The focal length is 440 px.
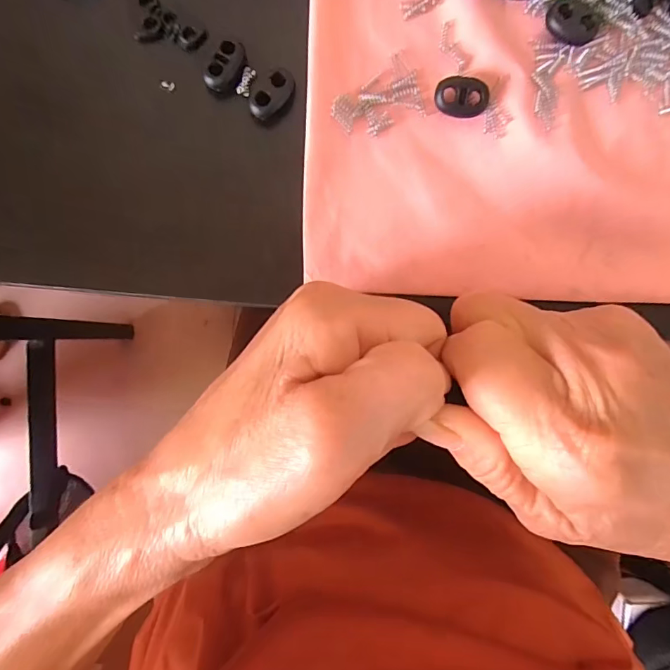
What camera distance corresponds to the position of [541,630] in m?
0.25

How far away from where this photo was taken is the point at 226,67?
18.0 cm

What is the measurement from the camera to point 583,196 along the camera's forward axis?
0.18 meters

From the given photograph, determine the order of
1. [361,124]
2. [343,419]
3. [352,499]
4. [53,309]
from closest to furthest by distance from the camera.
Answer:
[343,419]
[361,124]
[352,499]
[53,309]

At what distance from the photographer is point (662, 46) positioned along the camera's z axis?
186 millimetres

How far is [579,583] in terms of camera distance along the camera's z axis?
0.31 m

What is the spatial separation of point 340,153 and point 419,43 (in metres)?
0.06

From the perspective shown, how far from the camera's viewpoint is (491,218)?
0.615ft

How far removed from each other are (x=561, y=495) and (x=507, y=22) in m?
0.19

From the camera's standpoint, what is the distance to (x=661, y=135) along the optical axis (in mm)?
190

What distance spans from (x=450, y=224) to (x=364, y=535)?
0.20 m

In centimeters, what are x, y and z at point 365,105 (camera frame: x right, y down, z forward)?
(1.3, -9.5, 18.2)

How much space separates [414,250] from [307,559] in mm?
192

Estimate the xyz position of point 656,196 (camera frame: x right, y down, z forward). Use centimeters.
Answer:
(13.7, -5.9, 18.8)

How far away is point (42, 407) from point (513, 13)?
68.9 centimetres

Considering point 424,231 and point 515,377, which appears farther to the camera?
point 424,231

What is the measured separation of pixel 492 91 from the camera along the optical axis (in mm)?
185

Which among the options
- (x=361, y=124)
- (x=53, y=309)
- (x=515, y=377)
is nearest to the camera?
(x=515, y=377)

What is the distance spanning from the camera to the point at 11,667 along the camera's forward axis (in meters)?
0.13

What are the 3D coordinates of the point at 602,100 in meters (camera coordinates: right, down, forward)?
(0.113, -0.099, 0.186)

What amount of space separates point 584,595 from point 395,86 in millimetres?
340

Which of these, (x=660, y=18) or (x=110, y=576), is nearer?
(x=110, y=576)

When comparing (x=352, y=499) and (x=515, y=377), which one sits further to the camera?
(x=352, y=499)
